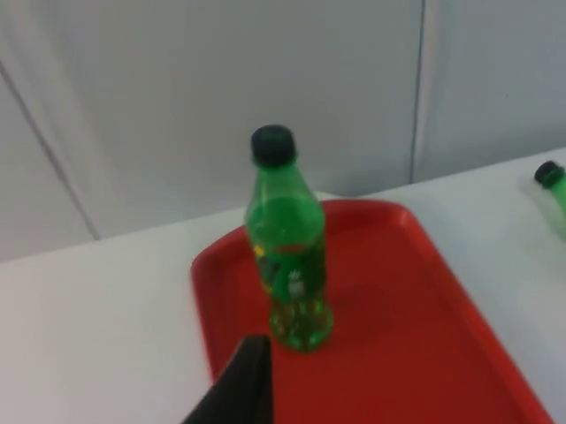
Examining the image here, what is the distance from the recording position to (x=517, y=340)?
0.502 m

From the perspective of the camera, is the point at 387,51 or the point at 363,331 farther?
the point at 387,51

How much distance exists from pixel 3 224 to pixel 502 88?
57.6 centimetres

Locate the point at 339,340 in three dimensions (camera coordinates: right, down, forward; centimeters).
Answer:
(5.0, 11.2, 51.4)

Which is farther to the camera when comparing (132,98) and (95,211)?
(95,211)

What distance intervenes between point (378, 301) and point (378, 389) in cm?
9.4

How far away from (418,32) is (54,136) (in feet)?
1.219

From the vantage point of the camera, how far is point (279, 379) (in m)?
0.094

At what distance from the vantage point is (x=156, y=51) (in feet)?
1.607

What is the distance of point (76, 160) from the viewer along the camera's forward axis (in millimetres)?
551

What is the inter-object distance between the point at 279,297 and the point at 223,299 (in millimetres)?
136

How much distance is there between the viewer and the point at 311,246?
39.5 centimetres

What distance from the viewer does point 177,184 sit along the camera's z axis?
605 mm

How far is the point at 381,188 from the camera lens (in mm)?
698

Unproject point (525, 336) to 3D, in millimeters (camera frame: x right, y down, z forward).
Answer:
(220, 105, 504)

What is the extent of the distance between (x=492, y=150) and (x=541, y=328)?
0.892 feet

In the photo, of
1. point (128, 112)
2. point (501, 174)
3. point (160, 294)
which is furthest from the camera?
point (501, 174)

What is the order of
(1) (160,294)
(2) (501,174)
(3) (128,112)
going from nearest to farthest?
(3) (128,112) < (1) (160,294) < (2) (501,174)

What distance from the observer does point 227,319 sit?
0.543 meters

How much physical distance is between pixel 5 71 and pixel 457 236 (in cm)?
46.8

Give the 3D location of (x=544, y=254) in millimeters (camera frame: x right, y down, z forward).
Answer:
(267, 34, 566)

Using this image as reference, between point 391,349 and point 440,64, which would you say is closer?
point 391,349

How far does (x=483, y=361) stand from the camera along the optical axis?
1.596ft
